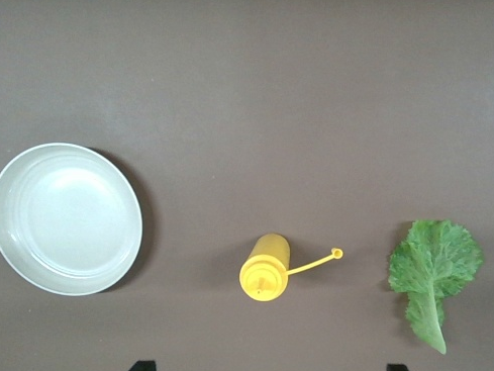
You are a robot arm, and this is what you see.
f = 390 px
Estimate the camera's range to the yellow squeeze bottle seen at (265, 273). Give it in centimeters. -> 37.4cm
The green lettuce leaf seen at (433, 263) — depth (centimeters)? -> 50.0cm
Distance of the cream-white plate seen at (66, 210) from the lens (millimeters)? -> 516mm
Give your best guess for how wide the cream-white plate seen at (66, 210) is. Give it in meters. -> 0.198m
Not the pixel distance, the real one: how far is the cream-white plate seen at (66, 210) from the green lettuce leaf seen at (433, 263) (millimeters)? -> 488mm
